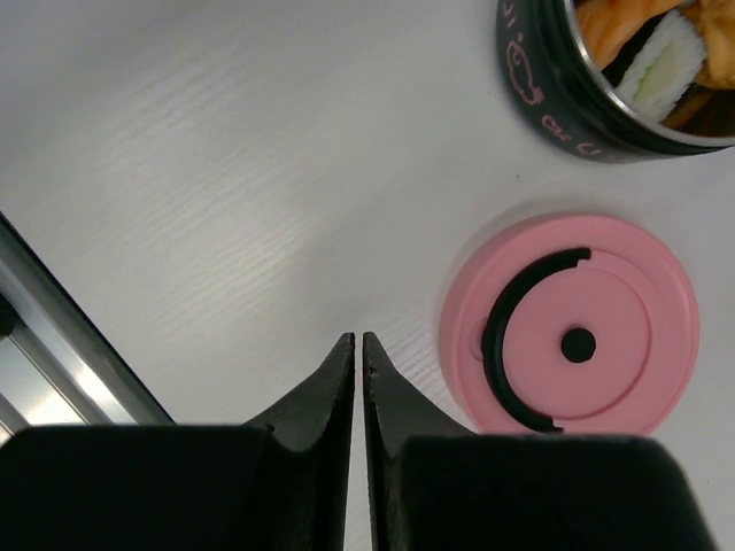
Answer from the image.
Q: Along the viewing direction, how far away is point (441,21), in cm? No need to be exact. Tell me briefly.
A: It's about 20 cm away.
Q: Along the viewing direction, how far away is point (287,154), in cm? No need to be exact. Tell me briefly.
A: It's about 20 cm away.
Q: Along the viewing direction, how far away is point (180,503), in cm? No need to be exact. Tell me briefly.
A: It's about 3 cm away.
Q: Along the viewing direction, how far away is point (307,261), in cm? No need to be exact. Tell me briefly.
A: It's about 21 cm away.
Q: Along the viewing direction, how far away is point (124,38), in cm? No need to be exact. Tell me briefly.
A: It's about 19 cm away.
Q: Along the viewing direction, how far away is point (683,429), in cm? No need to be exact. Tell me briefly.
A: It's about 24 cm away.
Q: Using depth, how far is point (350,309) from point (180,503), in cm? No need to be exact. Tell me briefly.
A: My estimate is 18 cm.
